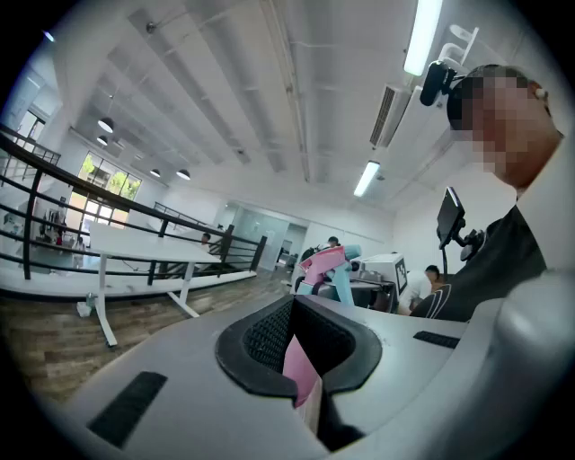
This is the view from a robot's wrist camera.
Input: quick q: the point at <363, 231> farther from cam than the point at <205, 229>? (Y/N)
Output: Y
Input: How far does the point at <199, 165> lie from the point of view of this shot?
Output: ~610 centimeters
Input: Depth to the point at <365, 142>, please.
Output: ~249 centimeters
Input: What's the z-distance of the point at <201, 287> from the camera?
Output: ~220 centimeters
